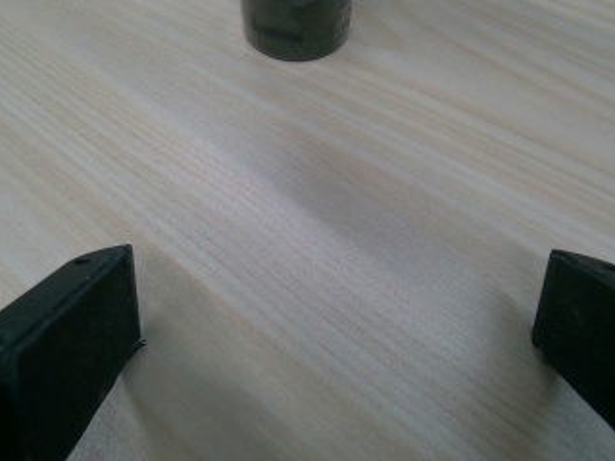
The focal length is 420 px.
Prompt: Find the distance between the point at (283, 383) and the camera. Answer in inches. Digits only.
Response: 3.7

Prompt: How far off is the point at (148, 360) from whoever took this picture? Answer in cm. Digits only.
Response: 9.5

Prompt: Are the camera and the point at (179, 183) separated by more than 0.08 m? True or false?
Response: True

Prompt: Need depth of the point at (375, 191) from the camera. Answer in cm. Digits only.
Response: 11.8

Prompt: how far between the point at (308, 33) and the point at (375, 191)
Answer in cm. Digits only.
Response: 5.6

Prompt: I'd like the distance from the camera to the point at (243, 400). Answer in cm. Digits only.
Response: 9.2

